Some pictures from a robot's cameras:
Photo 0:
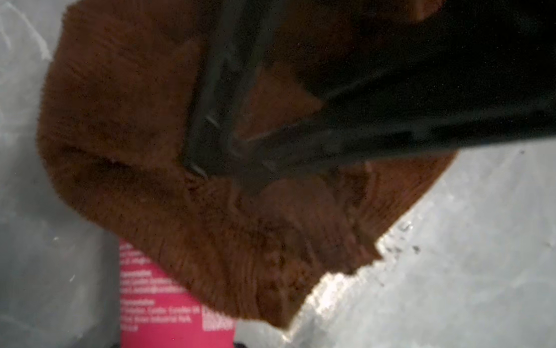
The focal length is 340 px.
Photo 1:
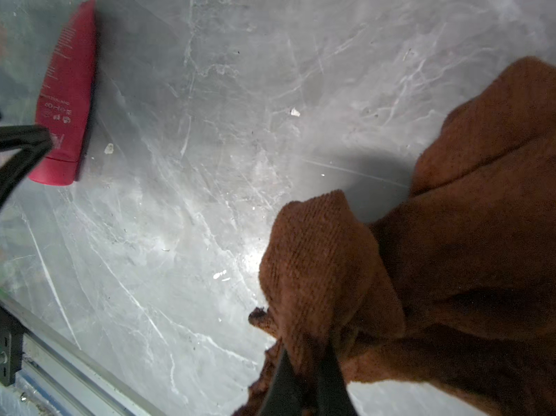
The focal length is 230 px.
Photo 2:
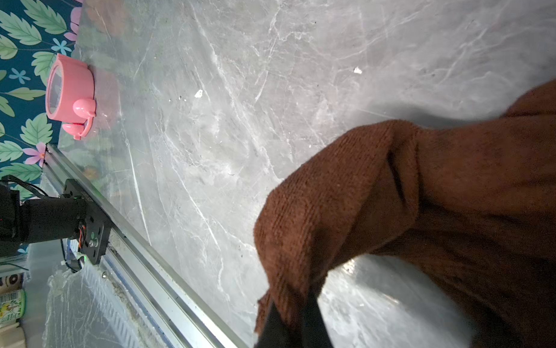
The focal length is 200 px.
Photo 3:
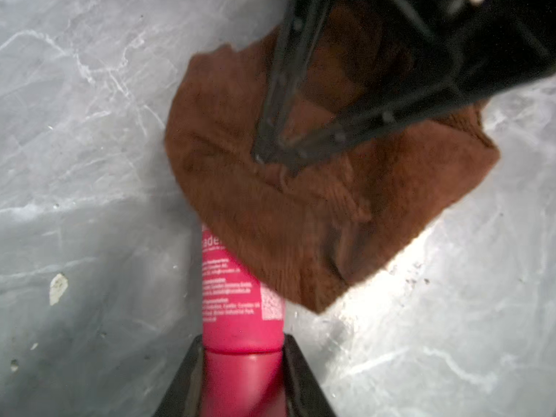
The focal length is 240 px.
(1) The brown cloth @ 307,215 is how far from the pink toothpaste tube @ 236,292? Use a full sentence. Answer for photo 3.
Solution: Measured point to point, the pink toothpaste tube @ 236,292 and the brown cloth @ 307,215 are 43 mm apart.
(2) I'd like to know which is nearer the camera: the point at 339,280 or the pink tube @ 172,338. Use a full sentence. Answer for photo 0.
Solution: In the comparison between the point at 339,280 and the pink tube @ 172,338, the closer to the camera is the pink tube @ 172,338.
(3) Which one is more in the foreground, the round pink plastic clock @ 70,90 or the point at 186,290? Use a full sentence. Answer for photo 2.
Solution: Of the point at 186,290 and the round pink plastic clock @ 70,90, the one nearer the lens is the point at 186,290.
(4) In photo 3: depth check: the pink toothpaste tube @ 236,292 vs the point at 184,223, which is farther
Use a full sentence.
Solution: Measured from the camera, the farther of the pink toothpaste tube @ 236,292 and the point at 184,223 is the point at 184,223.
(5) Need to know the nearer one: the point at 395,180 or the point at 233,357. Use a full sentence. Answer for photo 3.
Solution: Of the two, the point at 395,180 and the point at 233,357, the one nearest the camera is the point at 233,357.
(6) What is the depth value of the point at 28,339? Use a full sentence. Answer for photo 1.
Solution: The distance from the camera to the point at 28,339 comes out to 301 mm.
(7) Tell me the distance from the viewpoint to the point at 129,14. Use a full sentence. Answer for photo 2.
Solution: Measured from the camera, the point at 129,14 is 342 mm away.
